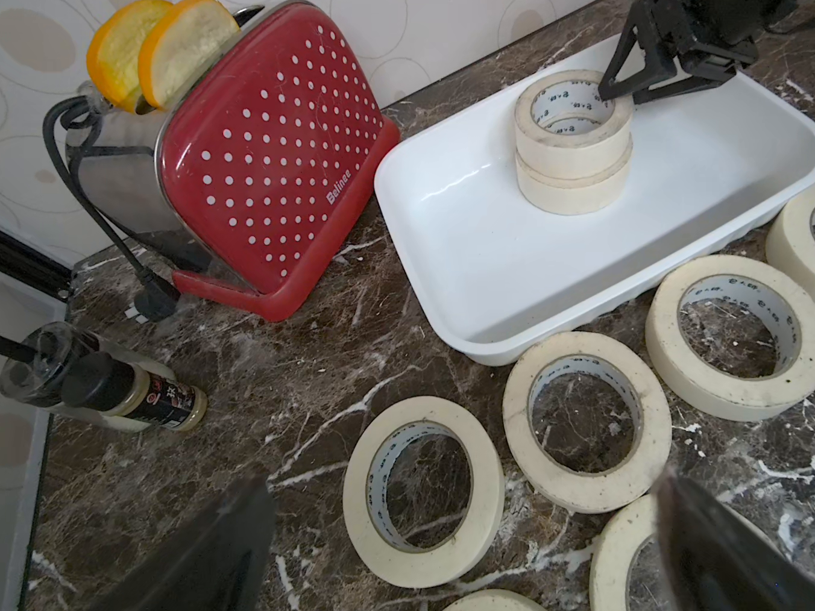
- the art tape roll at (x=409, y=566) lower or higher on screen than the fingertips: lower
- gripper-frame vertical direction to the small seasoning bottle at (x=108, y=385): down
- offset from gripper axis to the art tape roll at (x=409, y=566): left: 4 cm / down: 19 cm
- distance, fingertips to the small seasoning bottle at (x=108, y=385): 35 cm
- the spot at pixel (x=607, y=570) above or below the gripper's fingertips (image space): below
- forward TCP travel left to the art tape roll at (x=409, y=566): 9 cm
